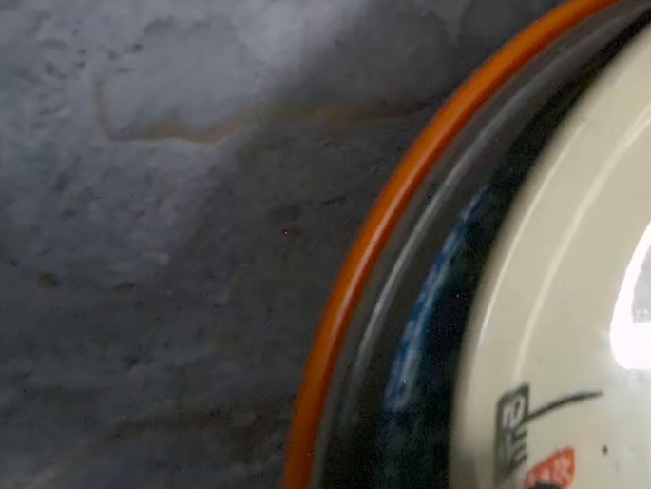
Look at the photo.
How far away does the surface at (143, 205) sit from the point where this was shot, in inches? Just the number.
4.2
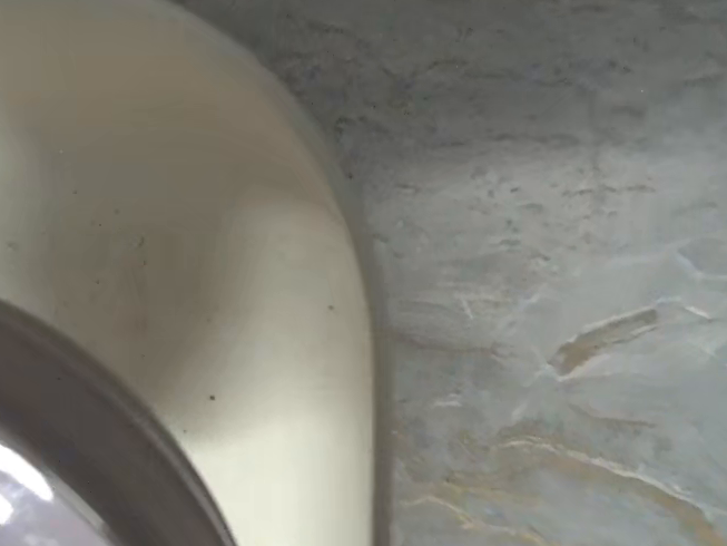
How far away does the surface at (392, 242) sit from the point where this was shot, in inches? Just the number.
6.8
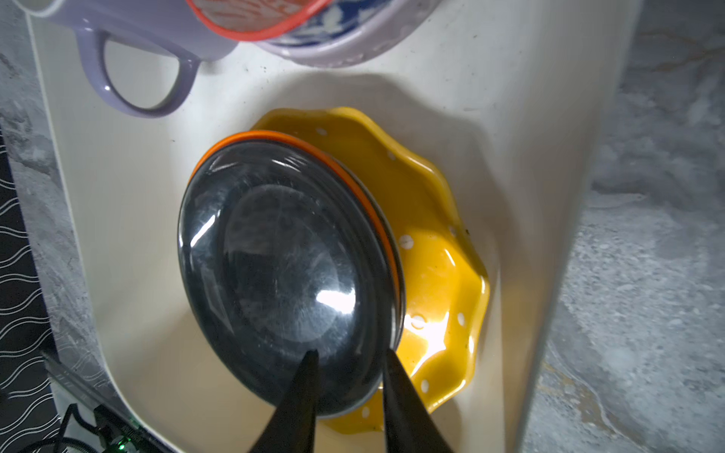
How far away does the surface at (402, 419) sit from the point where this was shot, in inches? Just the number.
2.5
